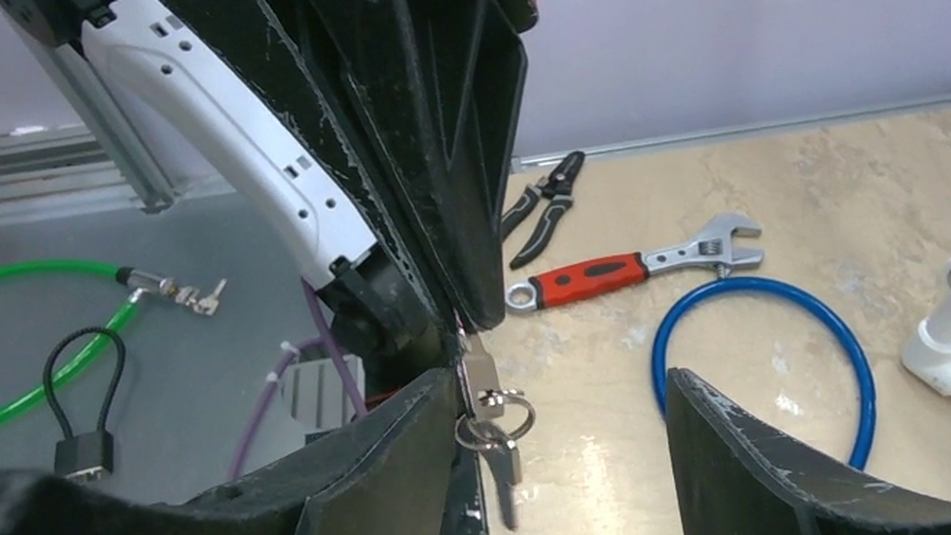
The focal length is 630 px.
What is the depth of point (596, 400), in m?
0.510
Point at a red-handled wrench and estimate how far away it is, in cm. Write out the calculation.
Pixel: (596, 276)
Edge pixels: (520, 312), (760, 232)
Size in pixels = √((760 − 520)² + (312 − 232)²) = 253 px
True size ≈ 24.8 cm
Distance from the camera = focal length × true size ÷ size in pixels = 630 × 24.8 ÷ 253 = 61.8 cm
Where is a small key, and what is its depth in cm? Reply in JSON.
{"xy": [207, 307], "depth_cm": 56.3}
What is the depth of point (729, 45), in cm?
69.7
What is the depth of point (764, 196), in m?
0.654
